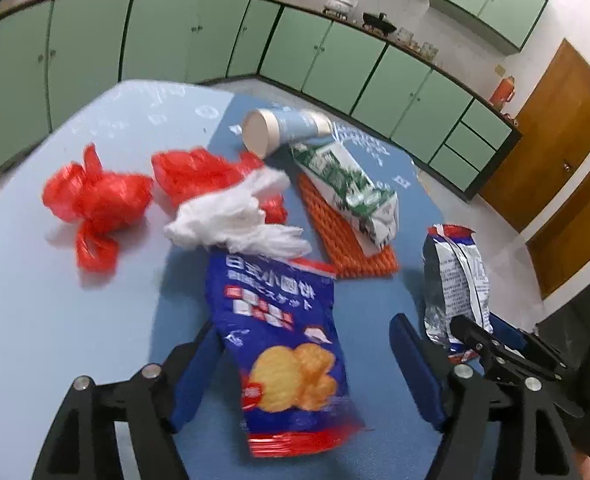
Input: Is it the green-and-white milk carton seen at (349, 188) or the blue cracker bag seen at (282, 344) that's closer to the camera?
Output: blue cracker bag
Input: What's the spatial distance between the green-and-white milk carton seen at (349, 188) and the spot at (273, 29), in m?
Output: 2.343
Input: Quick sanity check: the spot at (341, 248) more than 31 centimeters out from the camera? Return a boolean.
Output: false
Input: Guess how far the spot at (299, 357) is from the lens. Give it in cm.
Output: 11.3
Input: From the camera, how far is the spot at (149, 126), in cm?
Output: 26.1
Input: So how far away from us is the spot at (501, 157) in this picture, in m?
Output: 1.498
